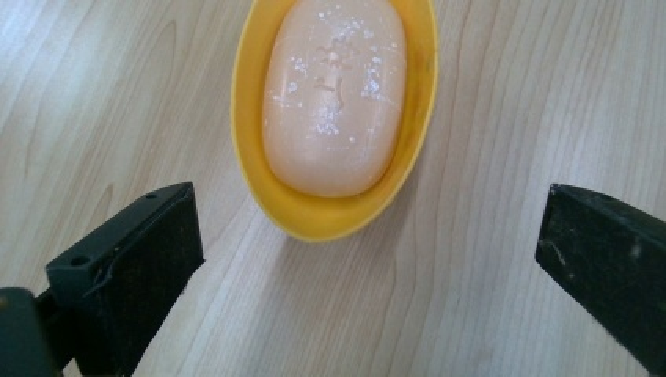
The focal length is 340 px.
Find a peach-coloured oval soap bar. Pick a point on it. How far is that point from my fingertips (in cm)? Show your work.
Where the fingertips would meet: at (363, 194), depth ≈ 11.2 cm
Peach-coloured oval soap bar: at (333, 93), depth ≈ 13.0 cm
Ahead = object depth − fingertip depth = 13.0 − 11.2 = 1.8 cm
Right of the fingertips ≈ -1.0 cm
Down from the fingertips ≈ -3.8 cm
Total distance = √(ahead² + right² + down²) = √(1.8² + (-1.0)² + (-3.8)²) = 4.3 cm
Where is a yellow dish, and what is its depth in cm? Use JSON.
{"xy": [318, 219], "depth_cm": 13.2}
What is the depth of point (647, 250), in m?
0.063
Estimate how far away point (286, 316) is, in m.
0.167
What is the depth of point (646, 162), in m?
0.176
